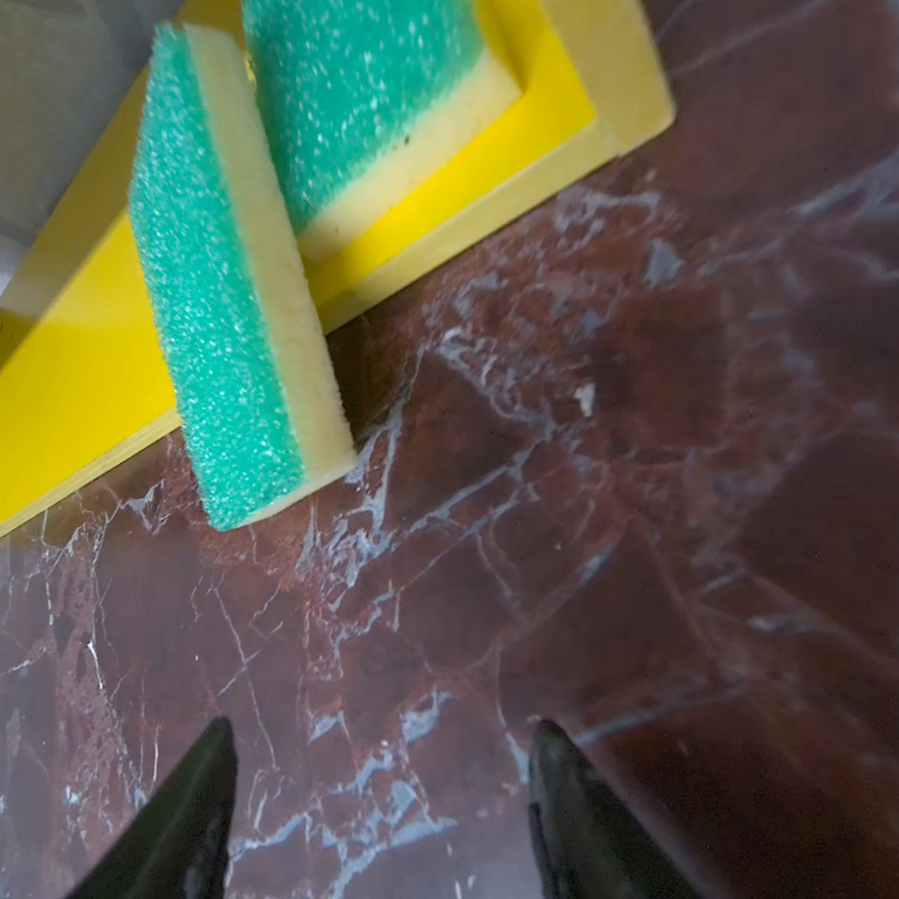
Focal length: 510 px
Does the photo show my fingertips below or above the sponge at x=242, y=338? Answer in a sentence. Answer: In the photo, the fingertips are below the sponge at x=242, y=338.
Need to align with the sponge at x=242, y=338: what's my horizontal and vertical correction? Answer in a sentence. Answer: The move is 34 mm to the left and 56 mm up.
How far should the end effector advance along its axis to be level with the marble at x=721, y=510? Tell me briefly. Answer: The marble at x=721, y=510: 17 mm.
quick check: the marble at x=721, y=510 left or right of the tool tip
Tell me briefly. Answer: Right!
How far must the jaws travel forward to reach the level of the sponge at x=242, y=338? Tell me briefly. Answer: Still 60 mm.
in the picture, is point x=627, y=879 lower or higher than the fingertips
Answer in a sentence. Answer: In the picture, point x=627, y=879 appears lower than the fingertips.
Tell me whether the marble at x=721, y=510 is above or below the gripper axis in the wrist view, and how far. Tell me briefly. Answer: Should be 38 mm up.
